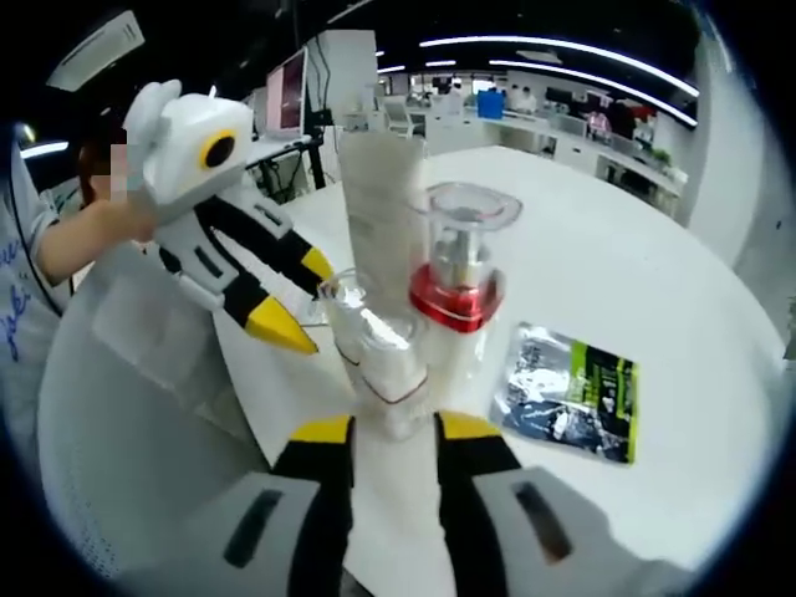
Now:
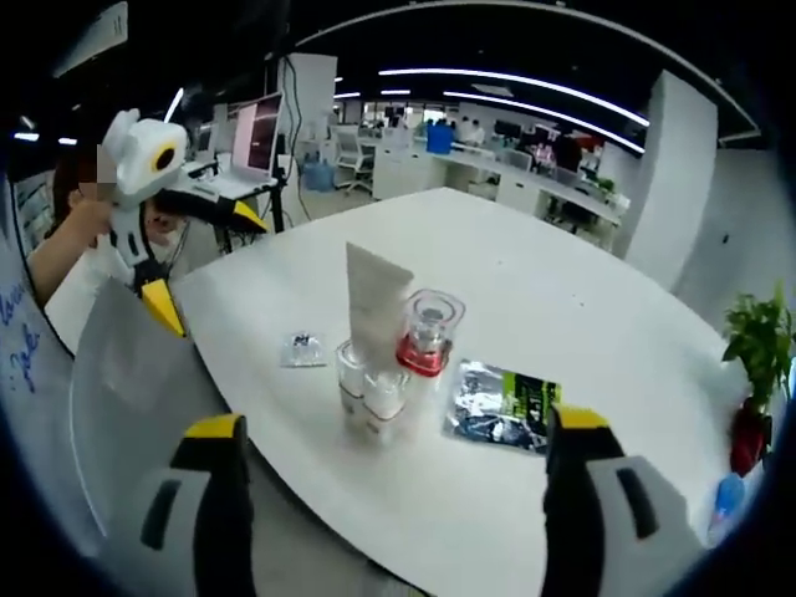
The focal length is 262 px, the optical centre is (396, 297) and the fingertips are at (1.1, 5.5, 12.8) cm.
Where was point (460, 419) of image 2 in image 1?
[512, 405]
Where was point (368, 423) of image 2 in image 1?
[374, 405]
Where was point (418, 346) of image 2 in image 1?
[445, 277]
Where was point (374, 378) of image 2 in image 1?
[372, 330]
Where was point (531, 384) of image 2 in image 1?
[604, 362]
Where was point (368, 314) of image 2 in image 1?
[370, 231]
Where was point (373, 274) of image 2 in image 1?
[372, 165]
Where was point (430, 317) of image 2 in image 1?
[462, 218]
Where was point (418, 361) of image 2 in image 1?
[446, 303]
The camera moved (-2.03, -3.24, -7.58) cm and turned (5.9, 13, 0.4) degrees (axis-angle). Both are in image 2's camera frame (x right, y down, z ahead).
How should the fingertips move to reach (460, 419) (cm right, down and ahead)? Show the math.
In image 1: (512, 405)
Lens distortion: too large to triangulate
Depth by eye: about 26.9 cm
Right of the camera: about 7.3 cm
Down from the camera: about 14.0 cm
From the fingertips = (right, down, depth) - fingertips = (7.3, 14.0, 26.9) - (1.1, 5.5, 12.8) = (6.2, 8.5, 14.1) cm
Between the fingers? no
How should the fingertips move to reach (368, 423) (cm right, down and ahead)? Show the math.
In image 1: (374, 405)
Lens distortion: small
With the camera's turn undone = (374, 405) rotated by (-5.9, -13, -0.4) degrees = (310, 445)
Disparity in x = 310 - 368 = -58 px
Pixels from centre = 310 - 396 = -86 px
Depth = (focal length * move right - pixels from centre * move ahead) / disparity = (262 * (-2.03) - (-86) * (-7.58)) / (-58) = (-531.86 - 651.88) / (-58) = -1183.74 / (-58) = 20.4 cm
Right of the camera: about -2.3 cm
Down from the camera: about 10.8 cm
From the fingertips = (right, down, depth) - fingertips = (-2.3, 10.8, 20.4) - (1.1, 5.5, 12.8) = (-3.4, 5.3, 7.6) cm
Between the fingers? no
